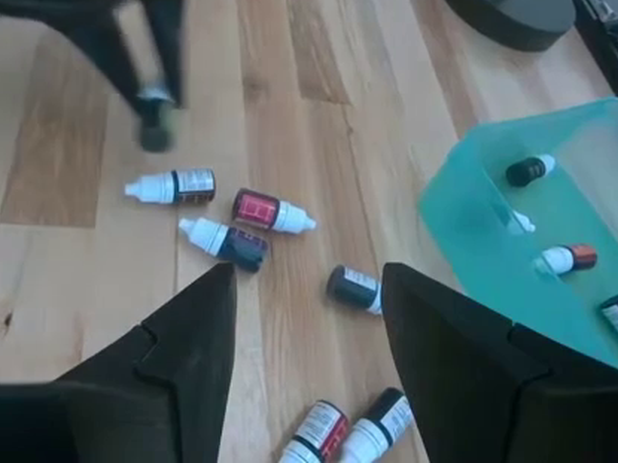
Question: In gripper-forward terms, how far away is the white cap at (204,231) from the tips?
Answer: ~0.14 m

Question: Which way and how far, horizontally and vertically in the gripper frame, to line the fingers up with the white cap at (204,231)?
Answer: left by 0.04 m; down by 0.05 m

